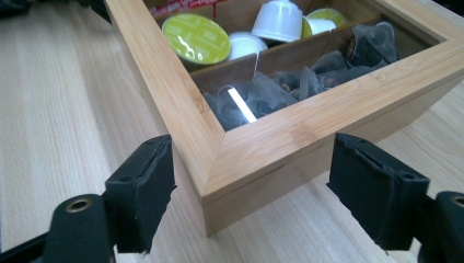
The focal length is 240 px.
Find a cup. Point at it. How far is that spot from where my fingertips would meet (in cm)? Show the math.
Where the fingertips would meet: at (250, 145), depth ~ 11.2 cm
Cup: at (277, 22), depth ~ 20.2 cm
Forward = object depth - fingertip depth = 20.2 - 11.2 = 9.0 cm
Right of the fingertips ~ 3.0 cm
Down from the fingertips ~ -9.9 cm
Total distance = sqrt(forward**2 + right**2 + down**2) = sqrt(9.0**2 + 3.0**2 + (-9.9)**2) = 13.7 cm
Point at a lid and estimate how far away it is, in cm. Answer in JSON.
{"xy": [197, 37], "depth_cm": 17.9}
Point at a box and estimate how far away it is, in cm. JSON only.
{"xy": [248, 162], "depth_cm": 10.6}
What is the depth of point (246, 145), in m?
0.110
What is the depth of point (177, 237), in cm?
16.6
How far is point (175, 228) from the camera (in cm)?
16.9
